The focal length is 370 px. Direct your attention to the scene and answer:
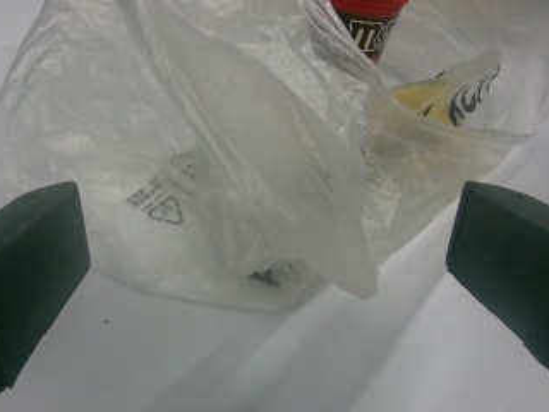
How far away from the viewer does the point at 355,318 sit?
16.5 cm

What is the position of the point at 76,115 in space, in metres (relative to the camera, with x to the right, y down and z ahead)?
(-0.096, -0.044, 0.173)

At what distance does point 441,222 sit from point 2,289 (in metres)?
0.213

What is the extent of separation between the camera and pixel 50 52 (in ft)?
0.552

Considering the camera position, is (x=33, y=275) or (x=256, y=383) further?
(x=256, y=383)

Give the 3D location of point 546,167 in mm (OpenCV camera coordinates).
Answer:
(193, -28, 281)

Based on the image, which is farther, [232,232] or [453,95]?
[453,95]

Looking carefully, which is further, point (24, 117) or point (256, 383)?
point (24, 117)

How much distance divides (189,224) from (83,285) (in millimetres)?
54

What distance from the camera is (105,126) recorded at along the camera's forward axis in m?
0.181

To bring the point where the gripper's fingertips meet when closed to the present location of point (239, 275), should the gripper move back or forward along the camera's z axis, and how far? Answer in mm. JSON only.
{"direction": "forward", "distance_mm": 53}

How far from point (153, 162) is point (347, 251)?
126 millimetres

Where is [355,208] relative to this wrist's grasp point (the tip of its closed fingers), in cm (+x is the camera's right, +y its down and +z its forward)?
(1.9, -0.1, -2.0)

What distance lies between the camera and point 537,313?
0.072m

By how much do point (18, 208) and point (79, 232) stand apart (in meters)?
0.015

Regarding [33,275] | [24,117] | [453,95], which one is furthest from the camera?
[453,95]

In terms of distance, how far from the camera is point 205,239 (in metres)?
0.172

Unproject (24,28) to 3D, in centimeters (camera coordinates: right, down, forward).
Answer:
(-18.9, -13.5, 26.5)

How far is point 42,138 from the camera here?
167mm

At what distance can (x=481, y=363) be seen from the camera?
164mm

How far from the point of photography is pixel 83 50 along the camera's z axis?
0.176m

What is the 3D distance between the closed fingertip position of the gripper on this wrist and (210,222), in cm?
6.6

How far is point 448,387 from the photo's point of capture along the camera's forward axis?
0.153 metres

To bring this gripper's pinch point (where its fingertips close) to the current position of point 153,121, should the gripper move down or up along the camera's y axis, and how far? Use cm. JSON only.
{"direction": "up", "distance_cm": 4.7}

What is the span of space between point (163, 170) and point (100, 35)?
75mm

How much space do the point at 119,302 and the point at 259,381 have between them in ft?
0.207

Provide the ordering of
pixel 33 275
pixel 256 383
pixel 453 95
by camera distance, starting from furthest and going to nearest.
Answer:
pixel 453 95
pixel 256 383
pixel 33 275
